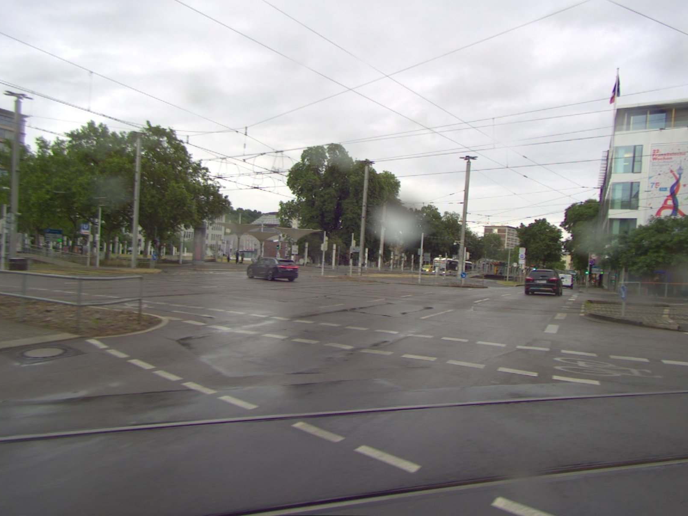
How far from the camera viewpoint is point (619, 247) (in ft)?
108

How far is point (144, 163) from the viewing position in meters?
41.6

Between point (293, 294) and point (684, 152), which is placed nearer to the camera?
point (293, 294)

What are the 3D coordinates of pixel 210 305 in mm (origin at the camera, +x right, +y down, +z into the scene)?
(-3866, 1309, 11965)

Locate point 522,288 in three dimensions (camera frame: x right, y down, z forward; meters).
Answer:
(10.07, 1.68, 24.59)

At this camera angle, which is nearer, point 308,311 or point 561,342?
point 561,342

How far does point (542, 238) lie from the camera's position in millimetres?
77746

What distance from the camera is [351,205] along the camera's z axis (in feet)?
259

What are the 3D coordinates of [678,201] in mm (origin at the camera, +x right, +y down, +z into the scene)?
(28068, -4579, 37281)

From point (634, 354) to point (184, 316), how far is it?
8680 mm

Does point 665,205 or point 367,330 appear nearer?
point 367,330

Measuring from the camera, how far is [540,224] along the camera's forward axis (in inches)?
3146

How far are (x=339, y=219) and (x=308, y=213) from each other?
6.02 meters

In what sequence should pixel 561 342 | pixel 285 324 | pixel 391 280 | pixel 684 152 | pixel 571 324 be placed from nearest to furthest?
pixel 561 342 < pixel 285 324 < pixel 571 324 < pixel 391 280 < pixel 684 152

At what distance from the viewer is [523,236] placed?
6621cm

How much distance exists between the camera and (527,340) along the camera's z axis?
324 inches

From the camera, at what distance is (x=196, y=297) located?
13965 millimetres

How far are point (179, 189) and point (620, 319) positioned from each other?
38.9m

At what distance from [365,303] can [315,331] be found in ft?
20.1

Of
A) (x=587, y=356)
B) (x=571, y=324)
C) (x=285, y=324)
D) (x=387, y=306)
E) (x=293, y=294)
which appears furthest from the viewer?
(x=293, y=294)

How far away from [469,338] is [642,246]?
3160 centimetres

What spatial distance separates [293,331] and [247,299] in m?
5.96

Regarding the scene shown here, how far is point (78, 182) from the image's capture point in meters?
40.5
